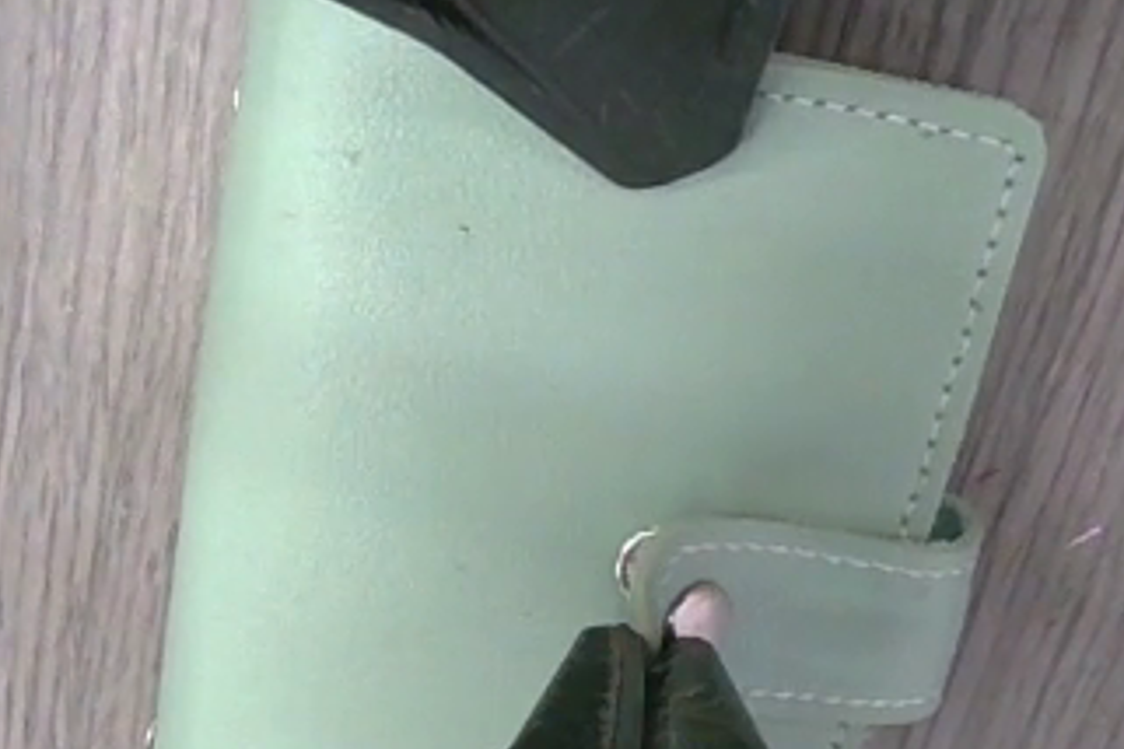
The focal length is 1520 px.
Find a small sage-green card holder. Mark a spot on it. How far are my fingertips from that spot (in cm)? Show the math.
Where the fingertips would meet: at (637, 665), depth ≈ 14.9 cm
Small sage-green card holder: at (579, 393), depth ≈ 14.7 cm
Forward = object depth − fingertip depth = 14.7 − 14.9 = -0.2 cm
Right of the fingertips ≈ -0.6 cm
Down from the fingertips ≈ -2.6 cm
Straight-line distance = √(forward² + right² + down²) = √((-0.2)² + (-0.6)² + (-2.6)²) = 2.7 cm
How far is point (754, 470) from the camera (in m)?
0.150
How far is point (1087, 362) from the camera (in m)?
0.162
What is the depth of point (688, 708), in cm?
11.9
